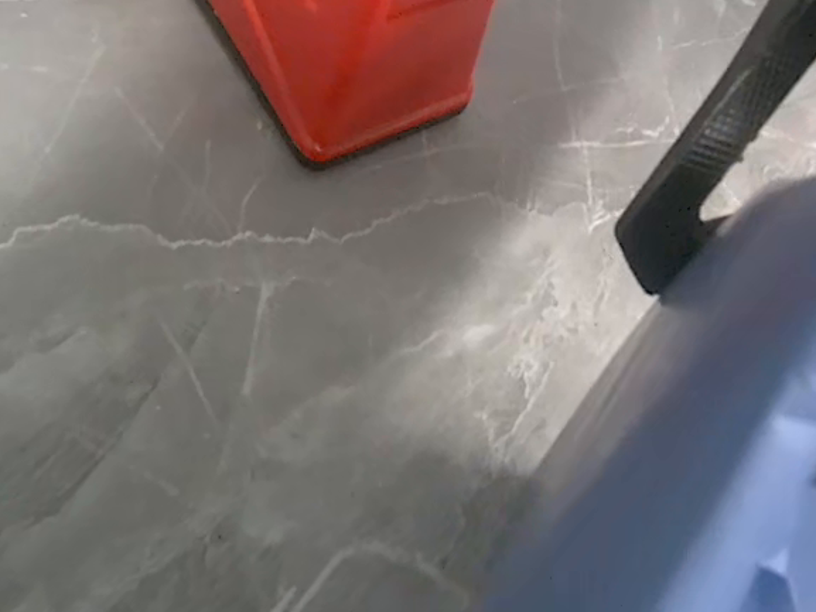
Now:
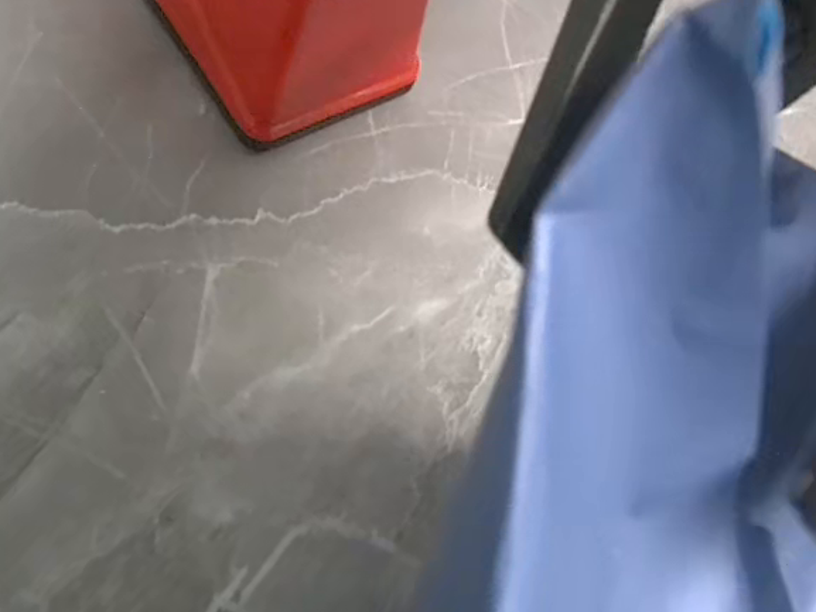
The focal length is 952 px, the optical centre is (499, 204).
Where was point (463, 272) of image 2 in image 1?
[510, 297]
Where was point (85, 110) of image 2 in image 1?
[146, 125]
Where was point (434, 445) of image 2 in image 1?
[480, 472]
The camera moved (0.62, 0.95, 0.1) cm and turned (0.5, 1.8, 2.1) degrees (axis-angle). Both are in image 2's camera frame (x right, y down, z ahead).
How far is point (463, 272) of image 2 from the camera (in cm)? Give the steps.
Same point in image 1: (510, 297)
Lens distortion: small
Without the rotation = (510, 297) rotated by (-0.5, -1.8, -2.1) degrees = (484, 305)
Parallax in y = 305 − 272 = 33 px
Pixels from centre = 305 − 204 = 101 px
Depth = (focal length × move down − pixels from centre × move ahead) / parallax = (952 × 0.95 − 101 × 0.1) / 33 = (904.4 − 10.1) / 33 = 894.3 / 33 = 27.1 cm
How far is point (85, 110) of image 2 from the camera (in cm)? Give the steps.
Same point in image 1: (146, 125)
Lens distortion: small
Without the rotation = (146, 125) rotated by (-0.5, -1.8, -2.1) degrees = (109, 146)
Parallax in y = 146 − 110 = 36 px
Pixels from centre = 146 − 204 = -58 px
Depth = (focal length × move down − pixels from centre × move ahead) / parallax = (952 × 0.95 − (-58) × 0.1) / 36 = (904.4 − (-5.8)) / 36 = 910.2 / 36 = 25.3 cm
